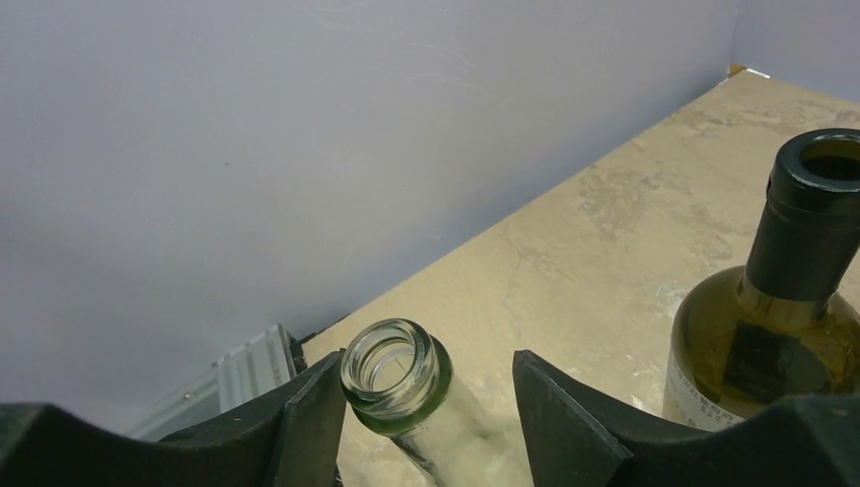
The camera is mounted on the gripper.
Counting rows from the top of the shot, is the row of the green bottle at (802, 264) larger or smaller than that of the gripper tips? The row number is smaller for the green bottle at (802, 264).
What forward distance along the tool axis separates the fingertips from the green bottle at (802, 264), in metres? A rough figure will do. Roughly 0.02 m ahead of the tips.
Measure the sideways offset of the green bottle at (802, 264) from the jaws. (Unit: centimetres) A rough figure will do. 12 cm right to line up with the green bottle at (802, 264).
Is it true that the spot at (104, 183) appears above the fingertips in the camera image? Yes.
